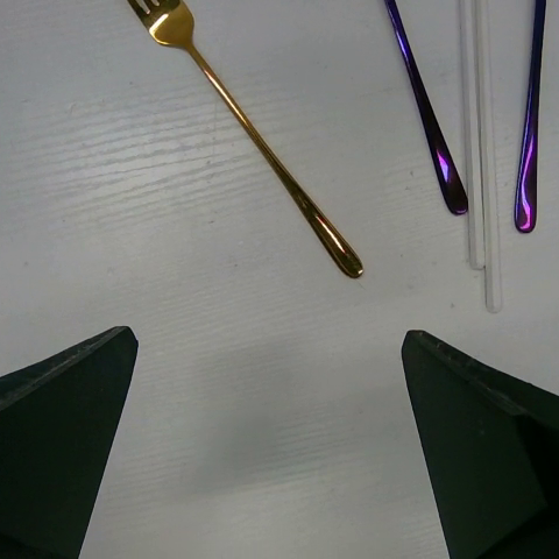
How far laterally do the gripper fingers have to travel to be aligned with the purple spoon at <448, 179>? 92 millimetres to the right.
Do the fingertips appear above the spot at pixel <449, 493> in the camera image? Yes.
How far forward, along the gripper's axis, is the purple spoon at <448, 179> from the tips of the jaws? Approximately 115 millimetres.
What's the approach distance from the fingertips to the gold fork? Approximately 173 millimetres.
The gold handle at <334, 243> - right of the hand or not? Yes.
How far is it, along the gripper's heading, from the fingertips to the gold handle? Approximately 90 millimetres.
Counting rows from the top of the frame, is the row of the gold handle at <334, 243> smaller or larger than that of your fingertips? Smaller.
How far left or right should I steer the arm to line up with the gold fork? 57 millimetres to the left.
